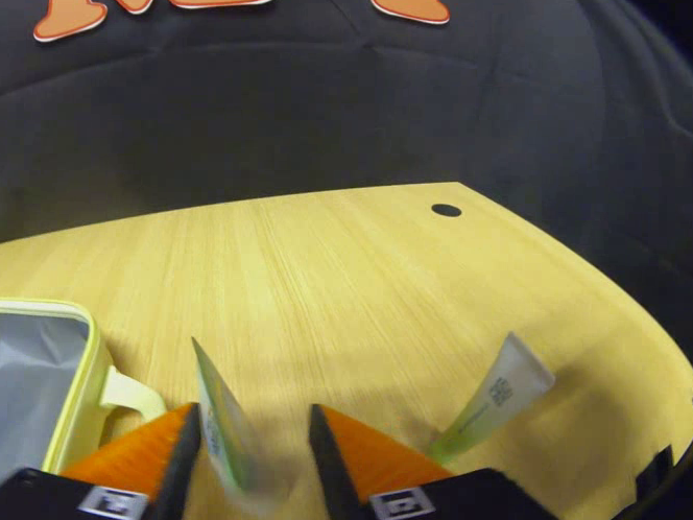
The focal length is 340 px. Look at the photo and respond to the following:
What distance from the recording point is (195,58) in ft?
1.217

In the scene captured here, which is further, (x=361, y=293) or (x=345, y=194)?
(x=345, y=194)

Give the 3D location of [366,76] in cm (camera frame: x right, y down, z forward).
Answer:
(5.6, -34.3, 48.5)

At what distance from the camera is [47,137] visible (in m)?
0.341

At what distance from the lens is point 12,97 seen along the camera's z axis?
0.856ft

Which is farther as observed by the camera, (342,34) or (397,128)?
(397,128)

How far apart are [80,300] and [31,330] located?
0.366 feet

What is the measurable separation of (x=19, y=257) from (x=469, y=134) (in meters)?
0.913

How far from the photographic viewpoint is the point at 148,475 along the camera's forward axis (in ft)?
0.223

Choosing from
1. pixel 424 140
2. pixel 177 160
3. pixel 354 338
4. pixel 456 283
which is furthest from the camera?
pixel 424 140

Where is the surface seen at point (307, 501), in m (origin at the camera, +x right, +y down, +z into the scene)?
(-0.011, 0.169, 0.156)

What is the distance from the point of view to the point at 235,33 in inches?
14.28

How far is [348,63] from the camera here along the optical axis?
460mm

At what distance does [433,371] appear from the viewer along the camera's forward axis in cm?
26.2

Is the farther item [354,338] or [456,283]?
[456,283]

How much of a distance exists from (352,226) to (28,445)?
1.594ft

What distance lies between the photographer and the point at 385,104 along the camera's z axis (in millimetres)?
527

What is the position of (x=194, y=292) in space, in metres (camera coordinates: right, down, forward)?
(-0.165, 0.041, 0.336)

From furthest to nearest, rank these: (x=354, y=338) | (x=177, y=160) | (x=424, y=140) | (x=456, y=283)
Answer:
(x=424, y=140)
(x=177, y=160)
(x=456, y=283)
(x=354, y=338)

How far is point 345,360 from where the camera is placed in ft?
0.879

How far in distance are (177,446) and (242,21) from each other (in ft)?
1.790

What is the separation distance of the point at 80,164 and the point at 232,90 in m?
0.291

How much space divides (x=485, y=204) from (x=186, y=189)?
1.774 ft
